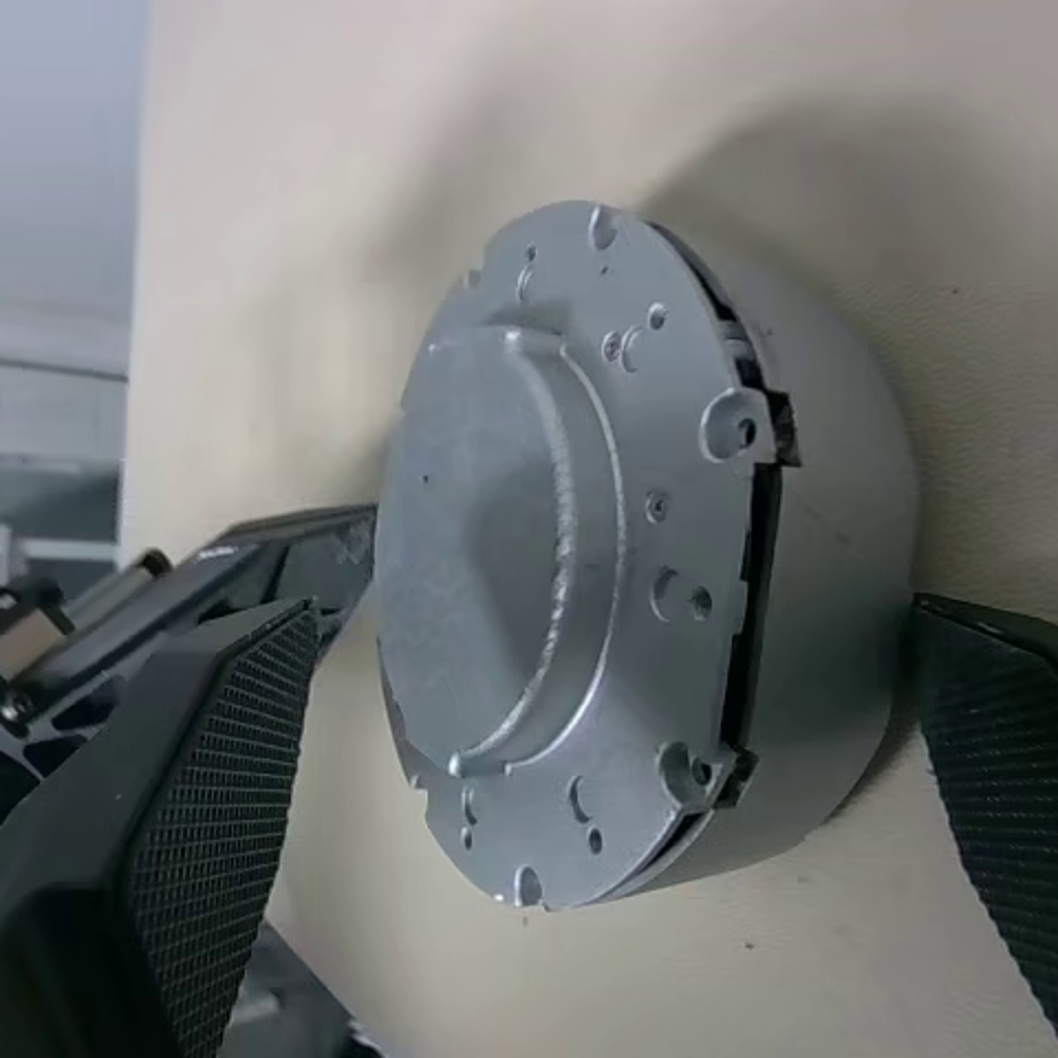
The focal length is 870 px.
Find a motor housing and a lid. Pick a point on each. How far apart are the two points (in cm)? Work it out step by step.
Motor housing: pixel (814, 574), depth ≈ 8.3 cm
Lid: pixel (541, 554), depth ≈ 9.8 cm
Offset in the image plane ≈ 2.5 cm
Depth offset = 9.8 - 8.3 = 1.5 cm
Total distance = √(offset in the image plane² + depth offset²) = √(2.5² + 1.5²) = 2.9 cm
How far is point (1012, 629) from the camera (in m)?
0.077
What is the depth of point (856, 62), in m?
0.108
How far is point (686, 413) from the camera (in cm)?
8.5
